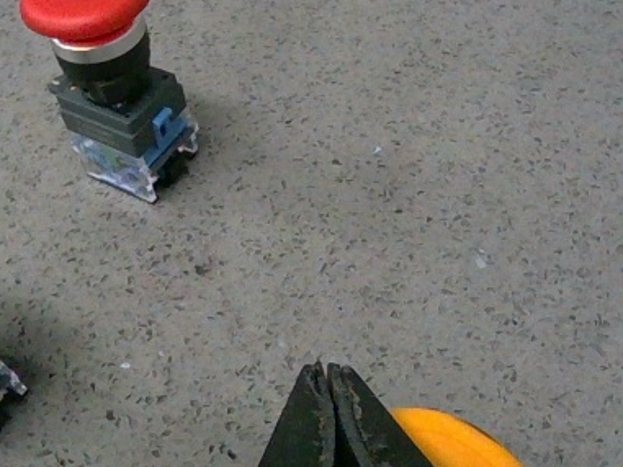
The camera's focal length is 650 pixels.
1. Compute the depth of the surface at (270, 66) in camera coordinates. A rough figure will do.
Looks like 29 centimeters.
2. What depth does the camera see the surface at (247, 222) at? A rough figure will do.
About 23 centimeters from the camera.
3. How far does the camera sit from the surface at (336, 144)? A rough figure will do.
Around 26 centimeters.
